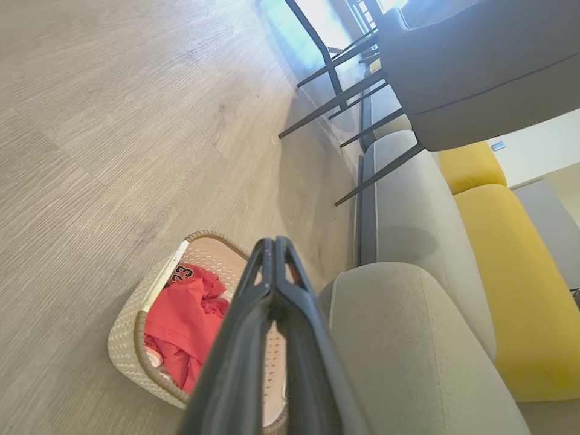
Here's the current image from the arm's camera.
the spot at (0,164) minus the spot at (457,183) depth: -166.7 cm.
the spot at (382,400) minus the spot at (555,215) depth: -129.1 cm.
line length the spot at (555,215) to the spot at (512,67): 155.9 cm.
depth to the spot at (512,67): 75.4 cm.
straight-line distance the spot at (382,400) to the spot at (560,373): 107.9 cm.
